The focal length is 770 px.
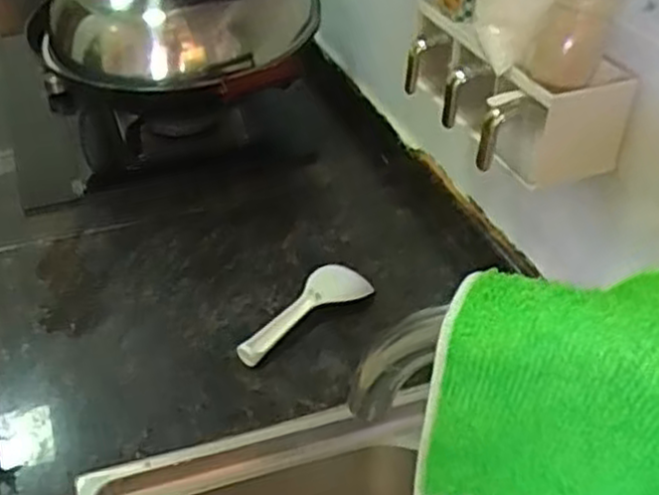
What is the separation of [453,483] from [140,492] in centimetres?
39.9

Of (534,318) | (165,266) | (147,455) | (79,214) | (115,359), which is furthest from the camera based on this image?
(79,214)

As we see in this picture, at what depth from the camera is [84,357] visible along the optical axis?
78.0 centimetres

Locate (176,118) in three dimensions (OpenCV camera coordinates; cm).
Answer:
(-20.1, -16.8, 99.7)

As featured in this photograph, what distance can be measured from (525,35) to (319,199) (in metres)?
0.41

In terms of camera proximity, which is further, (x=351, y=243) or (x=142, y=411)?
(x=351, y=243)

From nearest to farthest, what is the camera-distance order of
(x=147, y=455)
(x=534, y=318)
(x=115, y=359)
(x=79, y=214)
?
(x=534, y=318)
(x=147, y=455)
(x=115, y=359)
(x=79, y=214)

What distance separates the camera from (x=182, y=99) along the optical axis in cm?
92.9

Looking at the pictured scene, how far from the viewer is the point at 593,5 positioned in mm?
609

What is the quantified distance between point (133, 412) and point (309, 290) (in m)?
0.23

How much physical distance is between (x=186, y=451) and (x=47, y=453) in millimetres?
141

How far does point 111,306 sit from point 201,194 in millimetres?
229

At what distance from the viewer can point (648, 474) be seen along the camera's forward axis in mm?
317

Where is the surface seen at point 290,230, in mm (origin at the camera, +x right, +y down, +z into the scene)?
(-49, -21, 955)

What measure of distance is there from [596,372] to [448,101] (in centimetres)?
46.9

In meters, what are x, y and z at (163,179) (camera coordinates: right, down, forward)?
(-0.230, -0.094, 1.052)

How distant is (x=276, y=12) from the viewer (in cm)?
94.4

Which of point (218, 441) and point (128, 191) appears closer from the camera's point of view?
point (218, 441)

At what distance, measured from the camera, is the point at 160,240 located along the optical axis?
93.2 cm

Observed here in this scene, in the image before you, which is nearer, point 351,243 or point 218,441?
point 218,441

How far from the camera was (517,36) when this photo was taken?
2.135 feet

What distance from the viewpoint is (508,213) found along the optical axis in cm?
90.4

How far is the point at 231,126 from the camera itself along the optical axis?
44.29 inches
